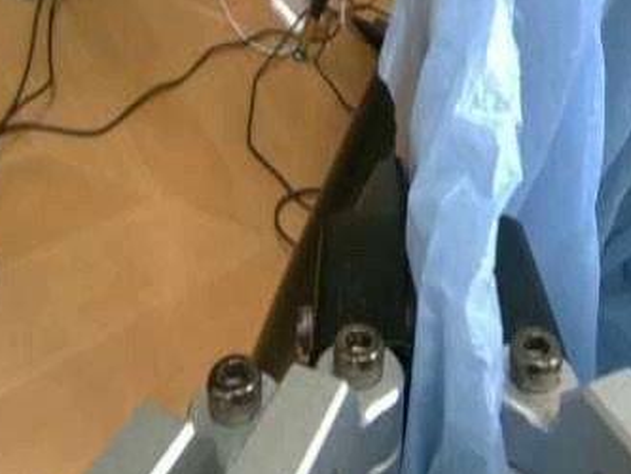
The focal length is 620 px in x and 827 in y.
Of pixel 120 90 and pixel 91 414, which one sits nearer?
pixel 91 414

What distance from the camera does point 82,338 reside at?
900mm

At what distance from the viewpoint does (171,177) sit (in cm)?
107.1

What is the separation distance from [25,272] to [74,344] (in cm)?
11.4

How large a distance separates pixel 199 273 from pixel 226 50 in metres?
0.41

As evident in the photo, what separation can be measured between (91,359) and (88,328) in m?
0.04

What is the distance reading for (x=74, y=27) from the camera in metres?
1.17

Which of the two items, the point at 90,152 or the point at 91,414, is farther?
the point at 90,152

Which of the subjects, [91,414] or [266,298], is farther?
[266,298]

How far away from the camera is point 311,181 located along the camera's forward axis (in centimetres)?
115.5

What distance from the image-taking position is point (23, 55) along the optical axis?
110.0 cm

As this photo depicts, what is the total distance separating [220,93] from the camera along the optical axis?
1190 mm

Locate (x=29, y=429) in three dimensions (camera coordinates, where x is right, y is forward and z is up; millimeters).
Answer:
(-366, 828, -185)

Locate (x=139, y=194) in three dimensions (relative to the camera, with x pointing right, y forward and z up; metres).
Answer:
(-0.287, 1.036, 0.054)

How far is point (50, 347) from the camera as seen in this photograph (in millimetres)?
882

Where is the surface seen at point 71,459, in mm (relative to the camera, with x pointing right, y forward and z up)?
(-311, 823, -214)

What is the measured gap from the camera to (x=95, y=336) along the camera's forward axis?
90.7cm

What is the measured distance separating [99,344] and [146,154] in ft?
0.93

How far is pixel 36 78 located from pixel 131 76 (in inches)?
6.15

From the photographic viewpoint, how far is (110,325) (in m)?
0.92

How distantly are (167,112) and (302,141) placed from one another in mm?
254
